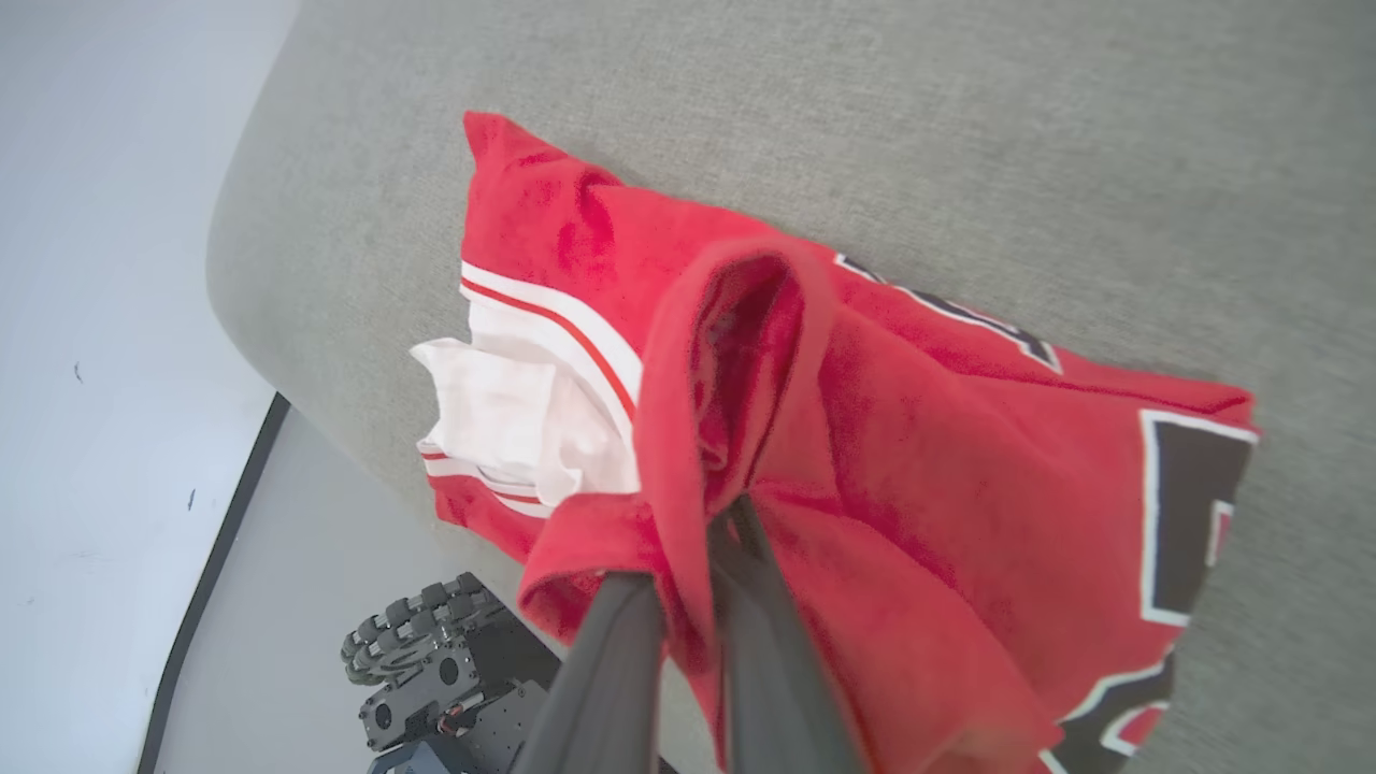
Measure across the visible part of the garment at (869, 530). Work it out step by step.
Real size ≈ 25.8 cm
Edge pixels: (431, 369), (1172, 642)
Size in the image = √((1172 - 431)² + (642 - 369)²) = 790 px
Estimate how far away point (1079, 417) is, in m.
0.14
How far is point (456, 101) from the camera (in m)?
0.29
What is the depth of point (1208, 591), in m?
0.13
